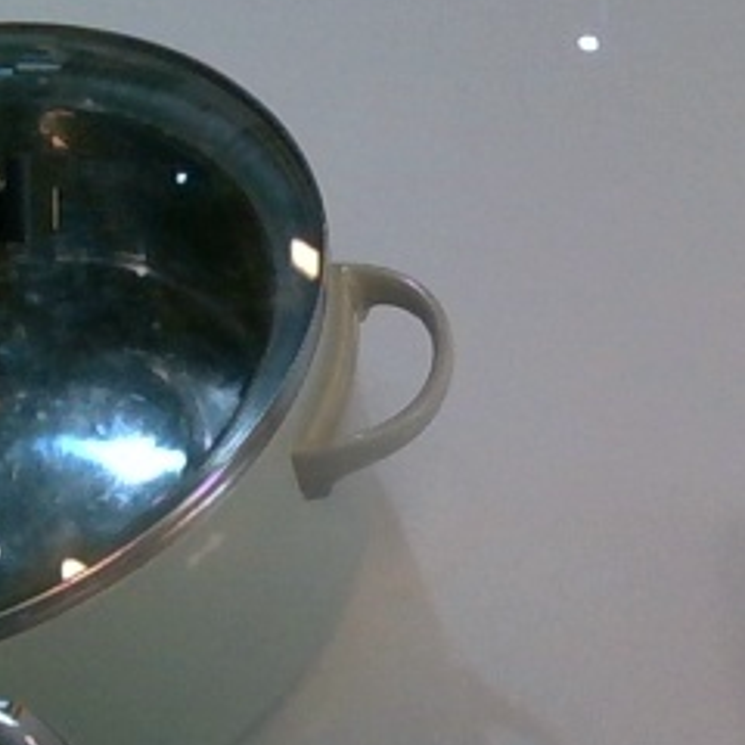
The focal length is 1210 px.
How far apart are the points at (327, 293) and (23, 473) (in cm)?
15.1
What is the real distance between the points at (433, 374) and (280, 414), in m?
0.046
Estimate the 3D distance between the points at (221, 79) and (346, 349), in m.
0.118
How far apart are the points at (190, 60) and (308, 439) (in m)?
0.164
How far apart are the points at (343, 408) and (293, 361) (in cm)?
2.3
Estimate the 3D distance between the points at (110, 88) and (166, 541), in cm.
18.7
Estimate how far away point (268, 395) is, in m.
0.327
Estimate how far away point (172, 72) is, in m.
0.428
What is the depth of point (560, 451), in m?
0.468
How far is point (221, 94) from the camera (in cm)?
41.1
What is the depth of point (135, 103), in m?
0.409
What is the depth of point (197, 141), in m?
0.399
